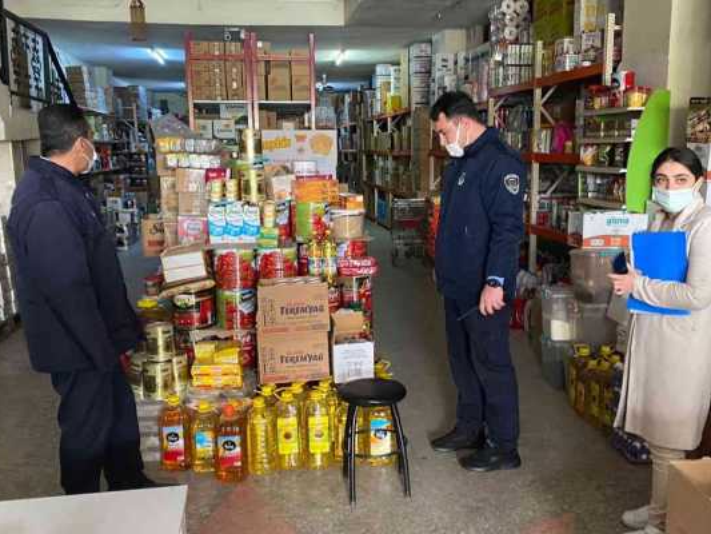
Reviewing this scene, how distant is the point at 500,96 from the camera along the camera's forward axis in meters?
6.63

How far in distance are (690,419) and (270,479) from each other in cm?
188

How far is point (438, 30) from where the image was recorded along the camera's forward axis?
9.01 metres

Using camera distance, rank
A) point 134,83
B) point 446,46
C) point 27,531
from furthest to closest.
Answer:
1. point 134,83
2. point 446,46
3. point 27,531

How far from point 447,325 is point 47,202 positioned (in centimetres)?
189

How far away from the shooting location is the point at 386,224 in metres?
12.5

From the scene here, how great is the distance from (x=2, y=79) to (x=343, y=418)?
4576mm

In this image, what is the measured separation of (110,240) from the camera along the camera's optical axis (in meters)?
2.78

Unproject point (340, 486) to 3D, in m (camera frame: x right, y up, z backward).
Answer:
(-0.07, -1.02, -3.15)

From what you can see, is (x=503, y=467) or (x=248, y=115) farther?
(x=248, y=115)

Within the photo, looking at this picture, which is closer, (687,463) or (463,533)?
(687,463)

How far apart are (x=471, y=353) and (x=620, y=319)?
3.24ft

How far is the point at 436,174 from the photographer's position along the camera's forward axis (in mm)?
9077

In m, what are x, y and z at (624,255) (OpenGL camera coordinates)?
(1.03, 0.04, -2.55)

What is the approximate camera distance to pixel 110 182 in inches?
457

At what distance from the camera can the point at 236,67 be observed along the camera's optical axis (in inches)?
248

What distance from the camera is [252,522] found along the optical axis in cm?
286

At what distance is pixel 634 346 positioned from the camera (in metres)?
2.53

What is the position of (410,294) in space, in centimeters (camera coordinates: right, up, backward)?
(58, -29, -718)

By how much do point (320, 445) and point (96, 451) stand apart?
1.07 m

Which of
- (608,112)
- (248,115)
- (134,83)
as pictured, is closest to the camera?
(608,112)

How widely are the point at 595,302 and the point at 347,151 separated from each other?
12.2 metres

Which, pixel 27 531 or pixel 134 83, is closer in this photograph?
pixel 27 531
